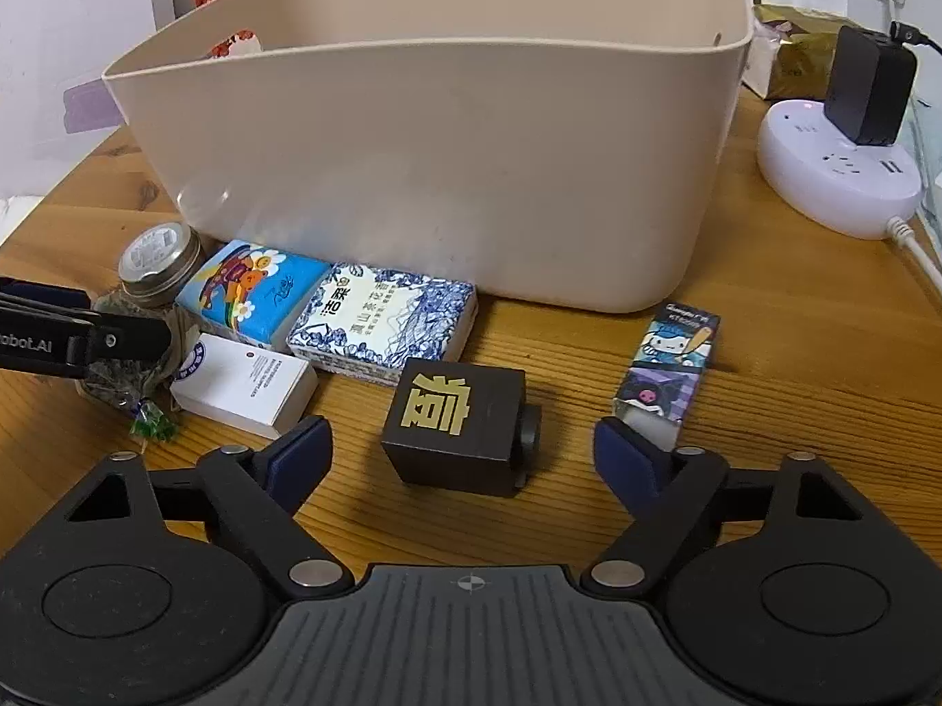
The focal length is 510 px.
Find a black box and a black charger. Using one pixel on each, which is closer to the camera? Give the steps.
Black box: pixel (461, 425), depth ~ 14.5 cm
Black charger: pixel (872, 73), depth ~ 19.7 cm
Comparison: 14.5 < 19.7
Answer: black box
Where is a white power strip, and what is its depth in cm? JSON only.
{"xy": [849, 187], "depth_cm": 20.7}
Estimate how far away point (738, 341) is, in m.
0.190
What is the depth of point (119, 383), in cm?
18.0
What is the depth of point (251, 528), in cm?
6.6
